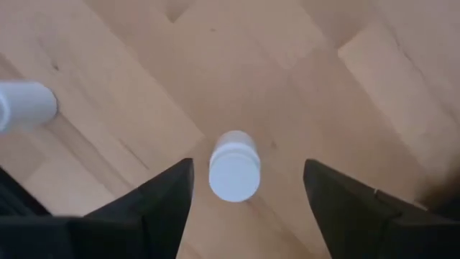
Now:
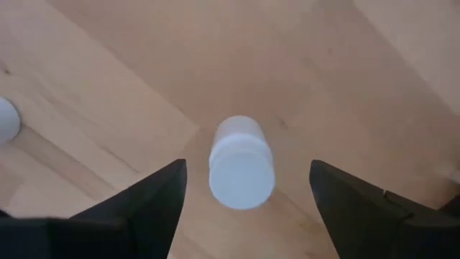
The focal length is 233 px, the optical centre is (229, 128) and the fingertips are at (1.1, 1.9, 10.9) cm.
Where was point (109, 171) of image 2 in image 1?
[123, 165]
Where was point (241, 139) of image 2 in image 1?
[238, 147]
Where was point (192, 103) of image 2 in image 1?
[202, 115]
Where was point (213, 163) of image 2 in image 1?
[215, 162]
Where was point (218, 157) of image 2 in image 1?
[219, 158]
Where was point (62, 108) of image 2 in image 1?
[94, 104]
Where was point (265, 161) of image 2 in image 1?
[254, 166]
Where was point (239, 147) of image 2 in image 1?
[236, 153]
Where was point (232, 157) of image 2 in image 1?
[229, 159]
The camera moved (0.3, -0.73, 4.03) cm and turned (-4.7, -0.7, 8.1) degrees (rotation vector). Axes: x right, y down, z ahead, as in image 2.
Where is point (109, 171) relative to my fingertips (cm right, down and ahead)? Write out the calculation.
In image 1: (123, 165)
Lens distortion: small
With the camera's turn undone = (123, 165) rotated by (4.7, 0.7, -8.1) degrees = (132, 160)
Disparity in x = 132 - 109 = 23 px
Pixels from centre = 132 - 229 = -97 px
Depth = (focal length · move right - pixels from centre · move ahead) / disparity = (233 · 0.3 - (-97) · 4.03) / 23 = (69.9 - (-390.91)) / 23 = 460.81 / 23 = 20.0 cm
Right of the camera = (x - centre x) · depth / focal length = (109 - 229) · 20.0 / 233 = -10.3 cm
Down from the camera = (y - centre y) · depth / focal length = (171 - 128) · 20.0 / 233 = 3.7 cm
From the fingertips = (right, down, depth) - fingertips = (-10.3, 3.7, 20.0) - (1.1, 1.9, 10.9) = (-11.4, 1.8, 9.1) cm
Between the fingers? no
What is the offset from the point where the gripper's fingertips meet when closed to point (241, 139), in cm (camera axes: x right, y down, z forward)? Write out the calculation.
In image 1: (238, 147)
Lens distortion: small
With the camera's turn undone = (238, 147) rotated by (4.7, 0.7, -8.1) degrees = (242, 126)
Disparity in y = 126 - 139 = -13 px
Pixels from centre = 126 - 128 = -2 px
Depth = (focal length · move down - pixels from centre · move ahead) / disparity = (233 · (-0.73) - (-2) · 4.03) / (-13) = (-170.09 - (-8.06)) / (-13) = -162.03 / (-13) = 12.5 cm
Right of the camera = (x - centre x) · depth / focal length = (241 - 229) · 12.5 / 233 = 0.6 cm
Down from the camera = (y - centre y) · depth / focal length = (139 - 128) · 12.5 / 233 = 0.6 cm
From the fingertips = (right, down, depth) - fingertips = (0.6, 0.6, 12.5) - (1.1, 1.9, 10.9) = (-0.5, -1.3, 1.6) cm
Between the fingers? no
